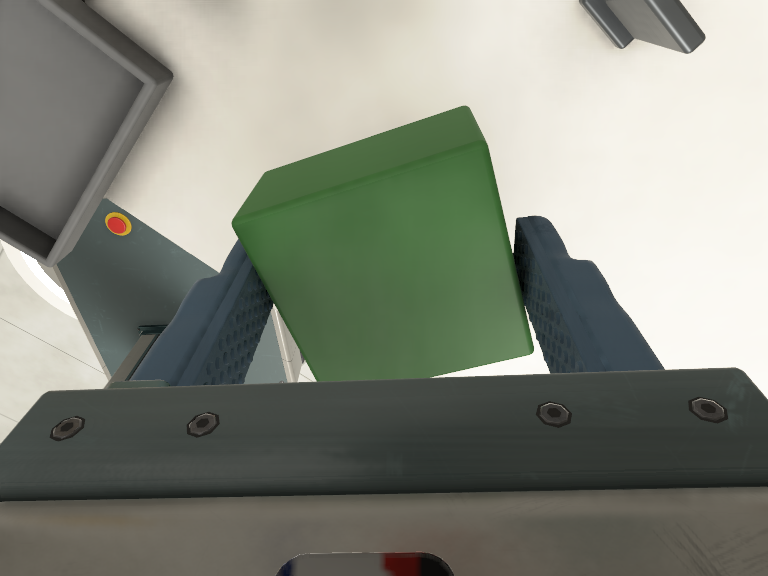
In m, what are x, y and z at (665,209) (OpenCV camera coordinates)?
(0.153, -0.043, 0.271)

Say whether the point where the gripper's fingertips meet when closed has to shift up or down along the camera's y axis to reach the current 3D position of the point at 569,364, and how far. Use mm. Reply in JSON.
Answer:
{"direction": "down", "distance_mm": 28}

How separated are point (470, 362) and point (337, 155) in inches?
2.98

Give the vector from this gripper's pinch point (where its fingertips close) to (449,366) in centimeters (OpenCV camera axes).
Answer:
(1.7, 3.7, -0.7)

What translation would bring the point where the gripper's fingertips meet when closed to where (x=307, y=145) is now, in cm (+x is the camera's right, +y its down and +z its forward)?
(-4.3, -6.2, 9.5)

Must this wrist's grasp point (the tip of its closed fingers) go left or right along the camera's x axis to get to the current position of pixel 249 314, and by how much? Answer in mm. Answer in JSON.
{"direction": "left", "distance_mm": 40}

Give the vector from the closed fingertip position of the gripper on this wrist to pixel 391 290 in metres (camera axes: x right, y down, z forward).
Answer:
(-0.001, 0.013, -0.021)

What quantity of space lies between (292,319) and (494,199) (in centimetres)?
6.8

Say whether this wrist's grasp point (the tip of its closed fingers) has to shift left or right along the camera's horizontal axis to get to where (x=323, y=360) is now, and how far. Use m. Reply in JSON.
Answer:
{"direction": "left", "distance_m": 0.022}

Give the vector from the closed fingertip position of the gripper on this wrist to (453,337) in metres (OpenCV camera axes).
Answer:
(0.018, 0.027, -0.013)

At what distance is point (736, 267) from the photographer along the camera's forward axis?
28.9cm

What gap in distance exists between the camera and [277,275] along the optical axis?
14.0 cm

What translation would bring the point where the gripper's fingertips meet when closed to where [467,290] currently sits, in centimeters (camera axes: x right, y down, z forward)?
(2.1, 1.3, -2.2)

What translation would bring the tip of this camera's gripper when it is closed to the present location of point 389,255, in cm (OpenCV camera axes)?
(-0.2, 0.3, -2.8)

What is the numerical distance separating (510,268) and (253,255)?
0.232ft

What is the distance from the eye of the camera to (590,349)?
100 mm

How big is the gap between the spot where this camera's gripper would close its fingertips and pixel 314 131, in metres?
0.12

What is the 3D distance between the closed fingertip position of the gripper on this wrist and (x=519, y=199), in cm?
13.3

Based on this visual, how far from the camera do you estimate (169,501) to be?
0.206 ft

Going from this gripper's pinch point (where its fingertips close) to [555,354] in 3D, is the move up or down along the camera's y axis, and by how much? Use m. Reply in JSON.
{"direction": "down", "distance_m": 0.028}
